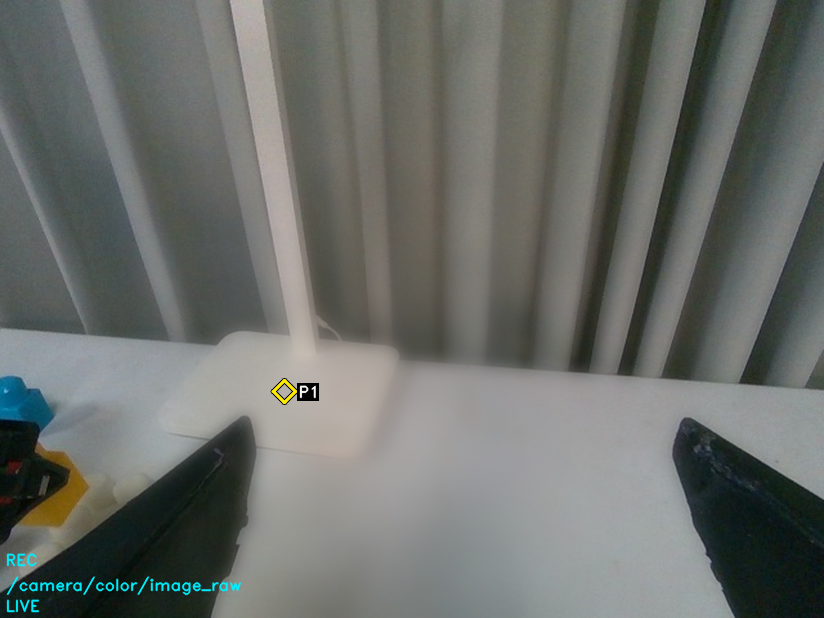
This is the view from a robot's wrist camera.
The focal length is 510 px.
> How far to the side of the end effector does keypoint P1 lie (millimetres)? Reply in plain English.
Around 139 millimetres left.
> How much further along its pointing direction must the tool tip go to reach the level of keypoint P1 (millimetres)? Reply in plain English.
Still 336 millimetres.
